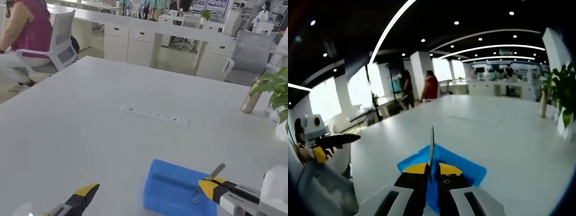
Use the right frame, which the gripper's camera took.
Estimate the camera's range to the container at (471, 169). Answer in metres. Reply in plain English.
In camera coordinates, the container at (471, 169) has a depth of 0.17 m.

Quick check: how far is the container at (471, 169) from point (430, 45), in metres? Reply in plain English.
Measured in 3D, the distance from the container at (471, 169) to point (430, 45) is 4.39 m.

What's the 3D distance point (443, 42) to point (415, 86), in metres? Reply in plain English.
Measured point to point, point (443, 42) and point (415, 86) are 2.42 m apart.

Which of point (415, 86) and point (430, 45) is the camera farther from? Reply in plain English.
From the camera's viewpoint, the farther of point (415, 86) and point (430, 45) is point (415, 86).

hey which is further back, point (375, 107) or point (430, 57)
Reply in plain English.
Of point (375, 107) and point (430, 57), the one sitting further away is point (430, 57).

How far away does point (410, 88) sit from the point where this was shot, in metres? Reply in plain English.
In this image, the depth of point (410, 88) is roughly 2.57 m.

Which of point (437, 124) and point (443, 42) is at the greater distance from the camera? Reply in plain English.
Seen from the camera, of point (437, 124) and point (443, 42) the further one is point (443, 42).

